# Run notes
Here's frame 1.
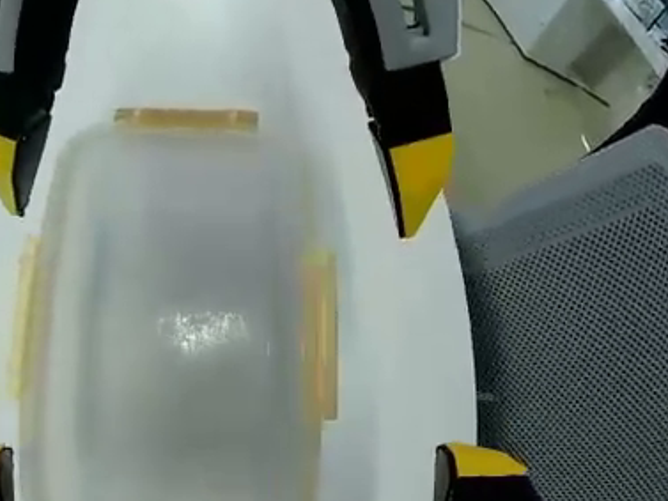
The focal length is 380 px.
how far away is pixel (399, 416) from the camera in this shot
Looks like 0.198 m.
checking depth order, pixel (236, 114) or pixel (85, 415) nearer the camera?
It looks like pixel (85, 415) is nearer.
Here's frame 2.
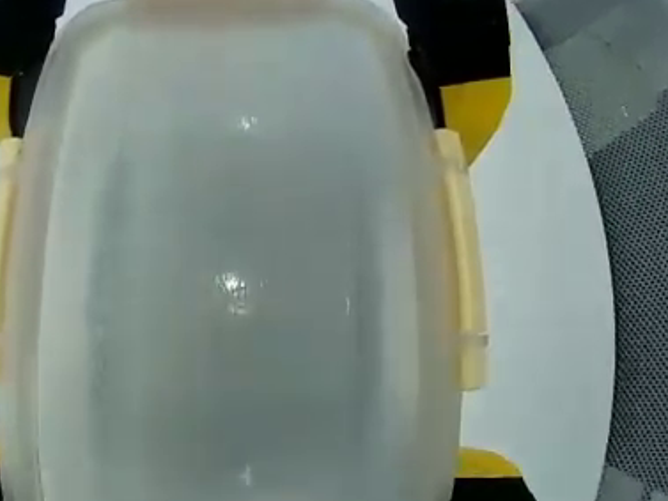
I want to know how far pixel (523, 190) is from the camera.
About 0.184 m from the camera.
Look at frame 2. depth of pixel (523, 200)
The camera is 0.183 m from pixel (523, 200).
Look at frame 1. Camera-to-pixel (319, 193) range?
Estimated at 0.229 m.
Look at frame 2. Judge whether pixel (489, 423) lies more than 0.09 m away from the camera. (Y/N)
Y
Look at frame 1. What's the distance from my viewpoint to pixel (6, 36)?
I'd estimate 0.058 m.
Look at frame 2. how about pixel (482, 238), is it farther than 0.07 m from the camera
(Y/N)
Y
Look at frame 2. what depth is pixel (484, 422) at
Approximately 0.150 m.
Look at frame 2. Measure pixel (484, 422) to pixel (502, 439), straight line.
roughly 0.016 m
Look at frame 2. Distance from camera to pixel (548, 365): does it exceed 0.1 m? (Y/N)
Y
